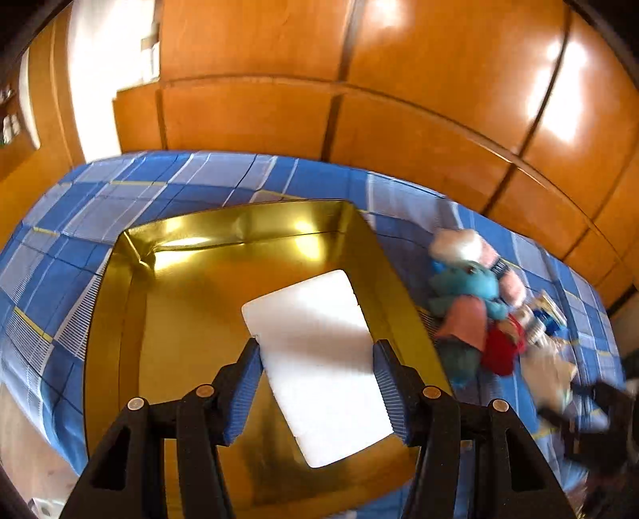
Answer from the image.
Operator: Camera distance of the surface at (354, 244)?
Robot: 27.8 centimeters
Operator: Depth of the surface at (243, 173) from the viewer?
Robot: 37.0 centimeters
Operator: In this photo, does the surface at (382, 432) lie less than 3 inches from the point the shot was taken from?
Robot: no
